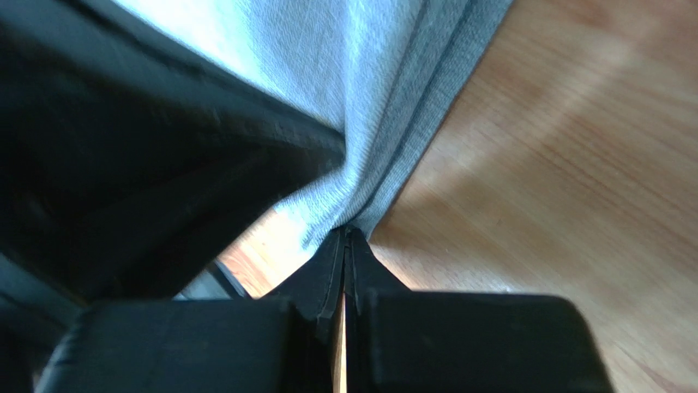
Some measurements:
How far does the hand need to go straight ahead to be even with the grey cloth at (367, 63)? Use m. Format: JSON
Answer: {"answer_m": 0.017}
